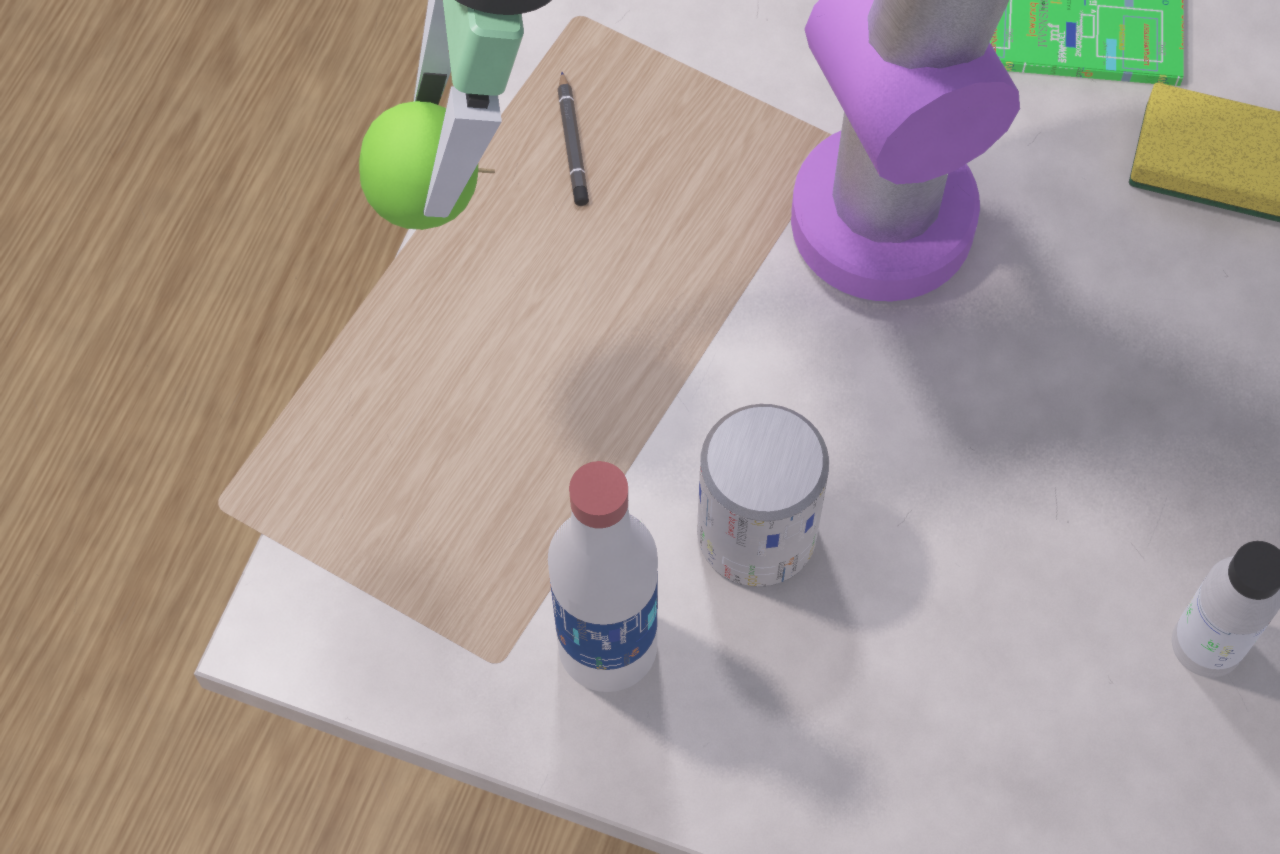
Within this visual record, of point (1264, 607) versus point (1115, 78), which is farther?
point (1115, 78)

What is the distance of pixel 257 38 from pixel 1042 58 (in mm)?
1337

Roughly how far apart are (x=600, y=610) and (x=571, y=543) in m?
0.047

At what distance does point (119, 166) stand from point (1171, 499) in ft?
5.002

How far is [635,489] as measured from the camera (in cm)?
131.5

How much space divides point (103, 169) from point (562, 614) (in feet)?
4.823

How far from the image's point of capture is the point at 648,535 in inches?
44.93

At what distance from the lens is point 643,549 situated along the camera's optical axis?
1126mm

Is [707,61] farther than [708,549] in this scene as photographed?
Yes

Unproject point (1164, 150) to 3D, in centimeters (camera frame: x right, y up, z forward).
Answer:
(34.7, 18.3, 139.1)

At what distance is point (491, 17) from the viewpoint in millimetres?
984

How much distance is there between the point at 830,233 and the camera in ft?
4.441

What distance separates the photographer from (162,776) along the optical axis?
2.138m

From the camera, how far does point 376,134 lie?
1.103 metres

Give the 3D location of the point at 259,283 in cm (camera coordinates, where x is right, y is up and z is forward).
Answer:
(-43.2, 16.3, 238.9)

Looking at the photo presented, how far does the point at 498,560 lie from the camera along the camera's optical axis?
4.245 ft

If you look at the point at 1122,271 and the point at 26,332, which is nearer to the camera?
the point at 1122,271

